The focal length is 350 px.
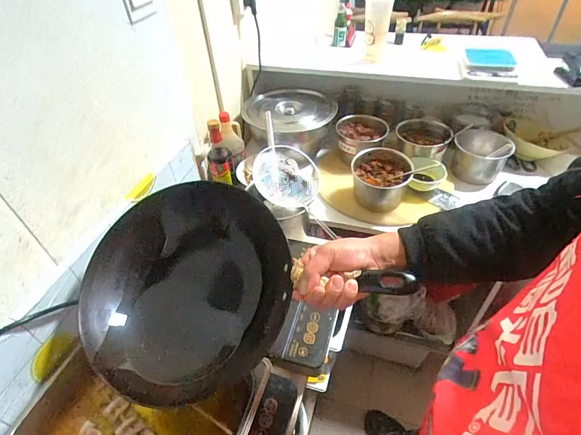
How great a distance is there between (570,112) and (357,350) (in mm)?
1056

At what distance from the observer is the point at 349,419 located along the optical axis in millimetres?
1190

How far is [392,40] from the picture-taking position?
77.43 inches

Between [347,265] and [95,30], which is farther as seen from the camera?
[95,30]

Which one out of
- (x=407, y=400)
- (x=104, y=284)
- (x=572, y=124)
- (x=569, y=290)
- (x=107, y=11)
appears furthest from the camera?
(x=407, y=400)

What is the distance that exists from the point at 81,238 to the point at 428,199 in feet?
2.659

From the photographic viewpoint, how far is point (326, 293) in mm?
430

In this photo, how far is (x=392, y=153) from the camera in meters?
0.940

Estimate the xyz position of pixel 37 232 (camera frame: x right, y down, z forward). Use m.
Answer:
(-0.392, 0.024, 0.546)

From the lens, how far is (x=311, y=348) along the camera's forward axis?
0.623 m

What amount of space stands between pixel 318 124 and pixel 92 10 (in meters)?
0.603

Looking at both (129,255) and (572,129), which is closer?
(129,255)

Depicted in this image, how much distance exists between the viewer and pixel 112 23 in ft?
2.047

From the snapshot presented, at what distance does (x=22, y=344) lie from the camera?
49.4 cm

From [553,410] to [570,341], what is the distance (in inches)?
1.66

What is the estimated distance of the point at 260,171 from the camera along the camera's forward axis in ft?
2.812

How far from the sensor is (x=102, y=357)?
1.584 feet

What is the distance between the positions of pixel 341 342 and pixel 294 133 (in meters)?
0.565

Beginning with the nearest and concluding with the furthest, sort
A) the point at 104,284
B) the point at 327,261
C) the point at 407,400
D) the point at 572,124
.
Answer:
the point at 327,261
the point at 104,284
the point at 572,124
the point at 407,400

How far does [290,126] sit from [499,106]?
67.9 cm

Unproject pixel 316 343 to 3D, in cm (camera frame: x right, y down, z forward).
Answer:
(4.7, 22.5, 62.7)

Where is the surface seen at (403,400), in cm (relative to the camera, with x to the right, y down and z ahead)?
(39.3, 63.9, 122.5)
